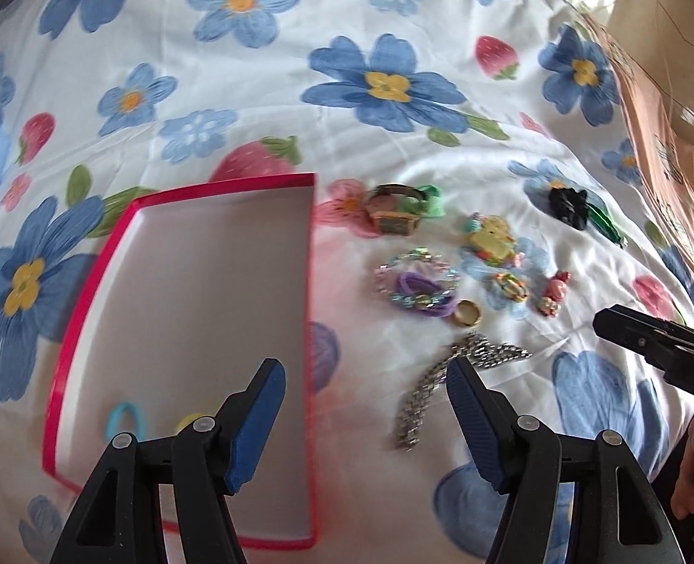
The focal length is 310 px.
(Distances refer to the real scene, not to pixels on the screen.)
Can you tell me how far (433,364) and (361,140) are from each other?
27.8cm

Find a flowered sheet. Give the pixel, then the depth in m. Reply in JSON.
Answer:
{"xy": [261, 107], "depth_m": 0.377}

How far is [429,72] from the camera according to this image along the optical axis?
46.8 cm

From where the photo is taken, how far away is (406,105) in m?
0.43

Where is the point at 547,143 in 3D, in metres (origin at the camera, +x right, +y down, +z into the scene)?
(0.384, -0.272, 0.457)

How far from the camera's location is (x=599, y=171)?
47.9 cm

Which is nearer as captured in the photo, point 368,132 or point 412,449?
point 412,449

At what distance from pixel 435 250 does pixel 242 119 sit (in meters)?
0.31

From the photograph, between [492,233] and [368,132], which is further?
[368,132]

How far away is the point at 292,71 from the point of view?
41.3 cm

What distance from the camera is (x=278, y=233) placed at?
0.866 feet

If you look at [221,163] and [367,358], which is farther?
[221,163]

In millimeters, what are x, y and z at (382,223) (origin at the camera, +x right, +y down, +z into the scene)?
(31, -52, 271)

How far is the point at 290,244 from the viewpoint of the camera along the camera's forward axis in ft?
0.84

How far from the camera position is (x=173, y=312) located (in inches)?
8.58

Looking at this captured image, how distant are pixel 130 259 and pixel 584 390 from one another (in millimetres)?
422

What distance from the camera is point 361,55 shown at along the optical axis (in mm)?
426

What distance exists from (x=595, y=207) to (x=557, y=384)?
30.5 centimetres
